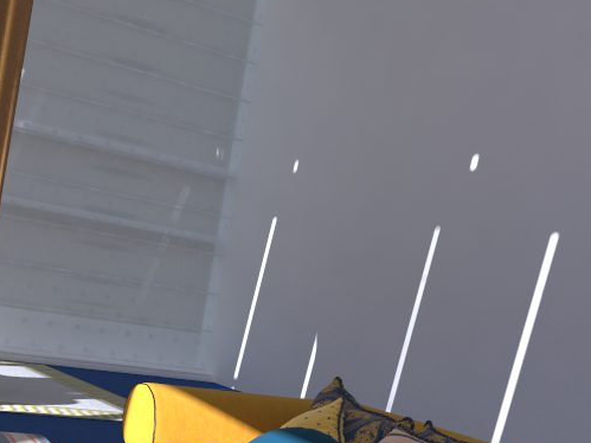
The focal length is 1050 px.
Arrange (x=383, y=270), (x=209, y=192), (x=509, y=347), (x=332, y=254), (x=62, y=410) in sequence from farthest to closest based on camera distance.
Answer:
1. (x=209, y=192)
2. (x=332, y=254)
3. (x=383, y=270)
4. (x=509, y=347)
5. (x=62, y=410)

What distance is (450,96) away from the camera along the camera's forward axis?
10399 millimetres

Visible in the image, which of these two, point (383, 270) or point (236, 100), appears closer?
point (383, 270)

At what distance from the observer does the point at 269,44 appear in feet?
44.5

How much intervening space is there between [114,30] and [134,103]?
88cm

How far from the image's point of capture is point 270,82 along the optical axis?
43.9ft

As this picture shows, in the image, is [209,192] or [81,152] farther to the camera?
[209,192]

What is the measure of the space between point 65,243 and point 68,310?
80 centimetres

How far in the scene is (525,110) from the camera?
9504mm

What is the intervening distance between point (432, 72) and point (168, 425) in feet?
24.6

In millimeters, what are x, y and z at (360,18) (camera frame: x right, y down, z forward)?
(725, -2250, 11957)

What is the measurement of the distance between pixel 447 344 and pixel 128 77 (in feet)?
17.7

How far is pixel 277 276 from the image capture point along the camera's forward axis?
1243 cm

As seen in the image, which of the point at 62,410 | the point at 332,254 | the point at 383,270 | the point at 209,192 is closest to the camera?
the point at 62,410

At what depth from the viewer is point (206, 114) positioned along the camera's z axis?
13.4 meters

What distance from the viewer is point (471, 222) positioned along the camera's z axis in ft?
32.2

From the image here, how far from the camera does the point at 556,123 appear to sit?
30.1 ft

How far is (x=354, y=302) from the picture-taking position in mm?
11074

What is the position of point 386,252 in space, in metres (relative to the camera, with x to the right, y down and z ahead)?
(0.93, 0.32, 10.78)

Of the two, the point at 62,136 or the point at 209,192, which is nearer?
the point at 62,136

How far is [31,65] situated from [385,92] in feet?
13.3

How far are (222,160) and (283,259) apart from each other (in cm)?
185

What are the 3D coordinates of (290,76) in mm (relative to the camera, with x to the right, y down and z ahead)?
(-58, -1752, 12991)
